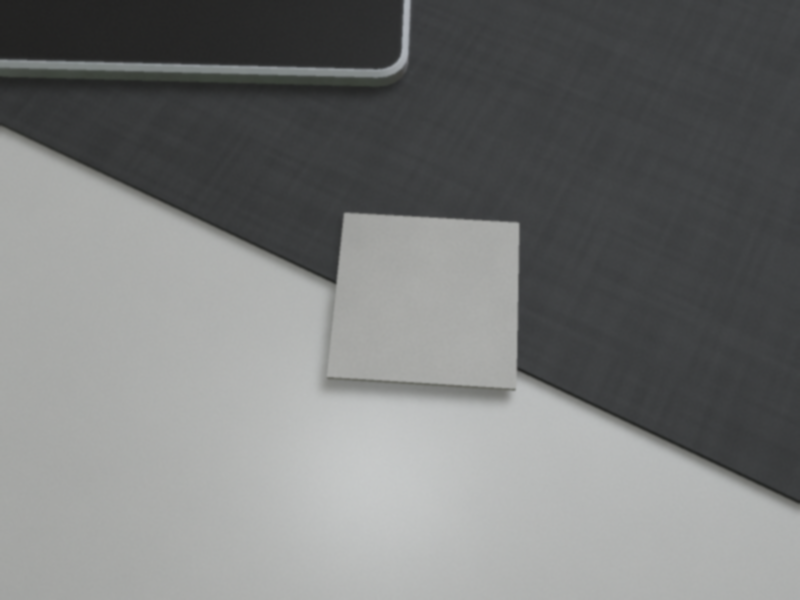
Estimate how far from the lens the tile at (426, 302) is.
A) 13.3 cm
B) 44.0 cm
C) 29.5 cm
D) 19.8 cm
=> C
Work out how far pixel (503, 81) is from the camera's viewpoint.
A) 23.7 cm
B) 33.3 cm
=> B
From this vantage point, how far off is pixel (67, 103)?
A) 54.6 cm
B) 33.0 cm
=> B
whether pixel (229, 27) is farther from the viewer than pixel (465, 479)
A) Yes
B) No
=> A
Checking: how far is pixel (308, 38) from my camera right now?
A) 33.1 cm
B) 11.1 cm
C) 19.2 cm
D) 6.5 cm
=> A
the depth at pixel (223, 244)?
A) 31.0 cm
B) 46.4 cm
=> A
camera to pixel (414, 312) distance pls
A) 19.7 cm
B) 29.4 cm
=> B
